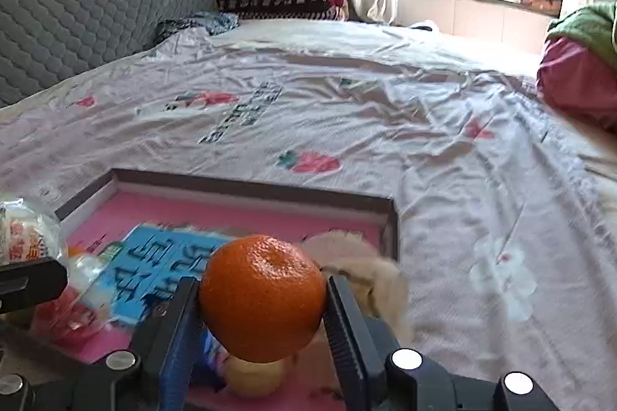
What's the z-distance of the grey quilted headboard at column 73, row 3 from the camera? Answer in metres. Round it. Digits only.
0.93
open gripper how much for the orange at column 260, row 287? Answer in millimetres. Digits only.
37
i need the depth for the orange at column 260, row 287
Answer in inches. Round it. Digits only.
4
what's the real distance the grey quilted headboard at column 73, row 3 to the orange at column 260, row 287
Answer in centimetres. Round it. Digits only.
115
